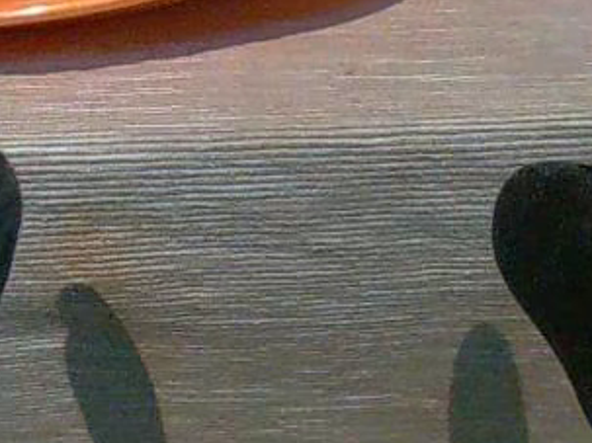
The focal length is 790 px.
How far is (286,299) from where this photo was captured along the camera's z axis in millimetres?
149

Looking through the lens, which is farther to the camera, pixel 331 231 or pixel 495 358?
pixel 495 358

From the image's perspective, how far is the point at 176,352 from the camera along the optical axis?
155 millimetres

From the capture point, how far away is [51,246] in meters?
0.135

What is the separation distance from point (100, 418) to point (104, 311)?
0.032 metres

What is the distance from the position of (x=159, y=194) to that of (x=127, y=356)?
0.040 metres

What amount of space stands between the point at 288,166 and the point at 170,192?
20mm

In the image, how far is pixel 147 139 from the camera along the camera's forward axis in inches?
5.05

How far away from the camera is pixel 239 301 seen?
0.148m

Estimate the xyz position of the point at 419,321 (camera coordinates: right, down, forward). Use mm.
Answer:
(23, 18, 156)

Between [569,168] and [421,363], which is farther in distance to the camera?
[421,363]

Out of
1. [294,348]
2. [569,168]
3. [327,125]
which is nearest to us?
[569,168]

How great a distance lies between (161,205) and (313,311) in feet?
0.122

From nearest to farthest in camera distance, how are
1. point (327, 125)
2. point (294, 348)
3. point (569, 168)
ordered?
point (569, 168) → point (327, 125) → point (294, 348)

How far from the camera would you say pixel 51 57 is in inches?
5.78

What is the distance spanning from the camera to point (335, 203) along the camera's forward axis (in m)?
0.136

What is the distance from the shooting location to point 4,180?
0.305 ft

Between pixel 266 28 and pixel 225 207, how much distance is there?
0.046 metres

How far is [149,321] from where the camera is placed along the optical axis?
14.9cm

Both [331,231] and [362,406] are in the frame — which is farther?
[362,406]

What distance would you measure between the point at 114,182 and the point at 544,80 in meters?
0.078

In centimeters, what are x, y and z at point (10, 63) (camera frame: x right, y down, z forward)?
(-5.5, -3.0, 14.5)

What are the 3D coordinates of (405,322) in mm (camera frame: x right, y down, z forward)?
(20, 19, 156)
